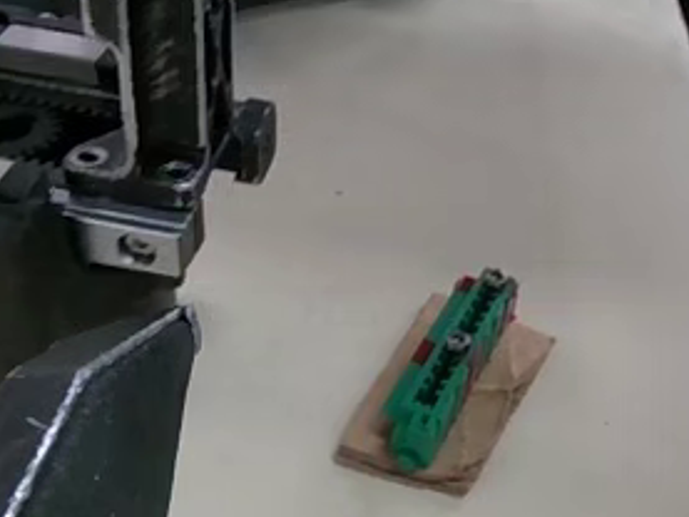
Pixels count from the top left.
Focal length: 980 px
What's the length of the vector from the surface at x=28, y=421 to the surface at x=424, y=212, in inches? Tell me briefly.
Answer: approx 7.3 inches
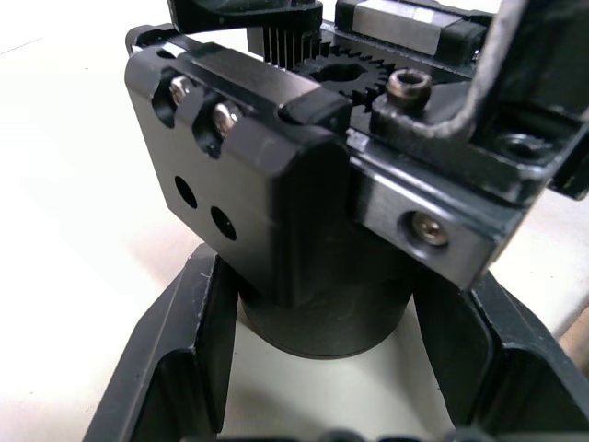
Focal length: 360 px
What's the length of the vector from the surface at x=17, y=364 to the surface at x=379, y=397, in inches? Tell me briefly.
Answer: approx 3.4 inches
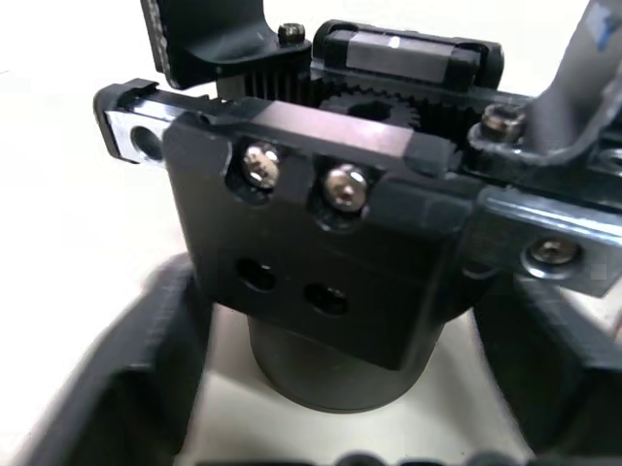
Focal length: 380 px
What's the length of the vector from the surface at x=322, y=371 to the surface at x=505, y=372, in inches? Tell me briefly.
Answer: approx 1.3 inches
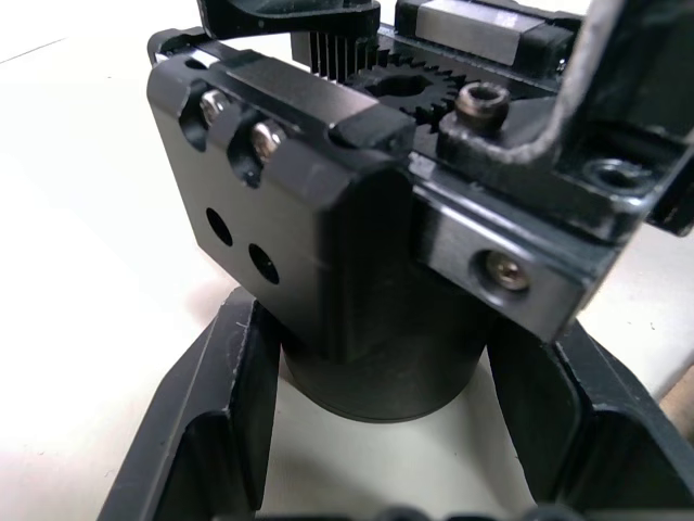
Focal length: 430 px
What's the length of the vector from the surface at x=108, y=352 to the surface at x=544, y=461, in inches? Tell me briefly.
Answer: approx 3.6 inches
